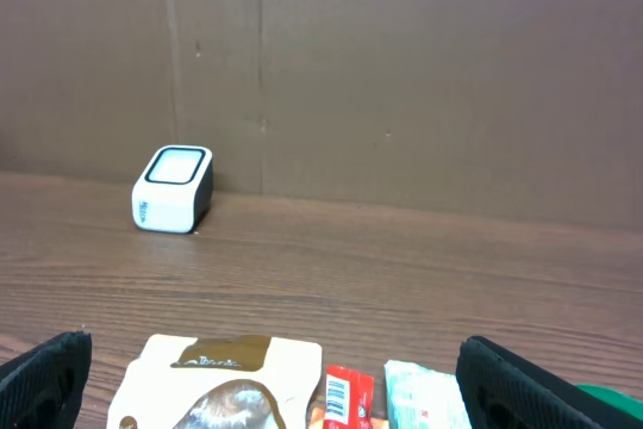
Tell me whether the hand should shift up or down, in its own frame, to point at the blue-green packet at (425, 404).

Down.

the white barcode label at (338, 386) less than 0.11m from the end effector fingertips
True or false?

False.

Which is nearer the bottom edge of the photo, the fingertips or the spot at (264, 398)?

The spot at (264, 398).

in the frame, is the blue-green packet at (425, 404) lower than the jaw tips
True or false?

True.

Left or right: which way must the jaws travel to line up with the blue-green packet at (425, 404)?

Right.

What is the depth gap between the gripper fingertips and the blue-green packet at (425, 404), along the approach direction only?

Roughly 4.5in.

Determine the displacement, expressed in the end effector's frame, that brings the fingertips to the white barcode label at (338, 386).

Right by 1.7in, down by 5.6in, forward by 4.5in.

